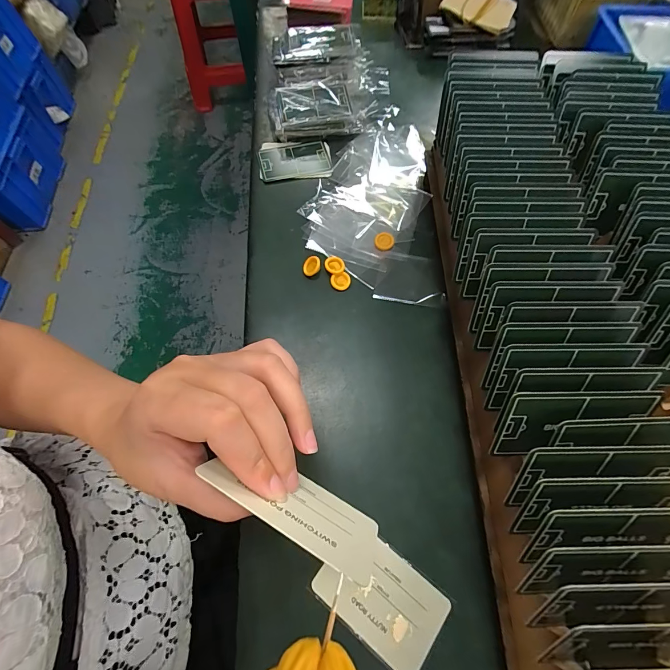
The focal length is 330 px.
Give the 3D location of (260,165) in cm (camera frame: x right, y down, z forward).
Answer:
(-8.9, -20.3, 39.6)

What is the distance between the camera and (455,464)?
10.48 inches

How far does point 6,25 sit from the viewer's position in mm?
1278

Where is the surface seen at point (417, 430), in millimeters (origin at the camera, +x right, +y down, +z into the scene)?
(70, 80, 279)

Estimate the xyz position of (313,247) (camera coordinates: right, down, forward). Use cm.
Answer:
(-2.3, -9.3, 34.9)

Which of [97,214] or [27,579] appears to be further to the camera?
[97,214]

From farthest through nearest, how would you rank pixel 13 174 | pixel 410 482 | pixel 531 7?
pixel 13 174 > pixel 531 7 > pixel 410 482

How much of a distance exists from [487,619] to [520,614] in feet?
0.090

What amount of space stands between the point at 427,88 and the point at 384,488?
0.512m

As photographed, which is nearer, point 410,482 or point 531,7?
point 410,482

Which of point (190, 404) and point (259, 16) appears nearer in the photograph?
point (190, 404)

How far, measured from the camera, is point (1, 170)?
1172 millimetres

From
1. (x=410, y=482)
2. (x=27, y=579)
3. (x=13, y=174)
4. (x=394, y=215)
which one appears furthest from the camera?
(x=13, y=174)

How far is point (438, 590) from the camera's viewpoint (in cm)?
23.2

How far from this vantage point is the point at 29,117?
1.288m

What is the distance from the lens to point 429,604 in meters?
0.229

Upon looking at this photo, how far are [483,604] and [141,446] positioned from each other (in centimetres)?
24.6

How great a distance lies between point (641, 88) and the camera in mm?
290

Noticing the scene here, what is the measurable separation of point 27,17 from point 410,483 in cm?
238.1

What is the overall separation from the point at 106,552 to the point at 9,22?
2.030 metres

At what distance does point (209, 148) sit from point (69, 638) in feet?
5.756

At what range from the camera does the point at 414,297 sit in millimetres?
328

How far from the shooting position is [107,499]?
30.3cm
